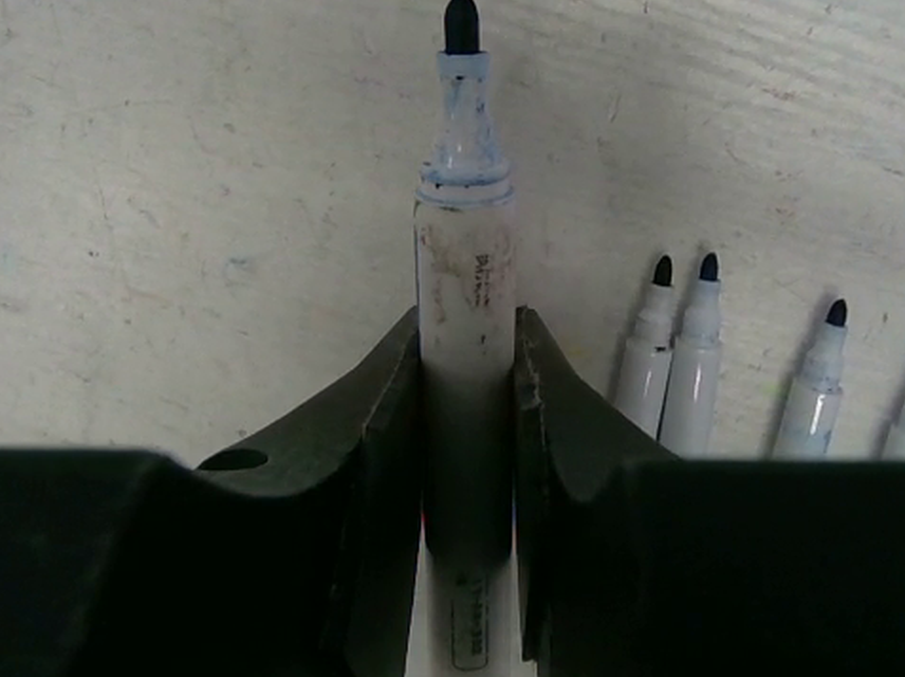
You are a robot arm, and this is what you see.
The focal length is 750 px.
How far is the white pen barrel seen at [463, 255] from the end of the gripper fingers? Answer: My estimate: 4.1 centimetres.
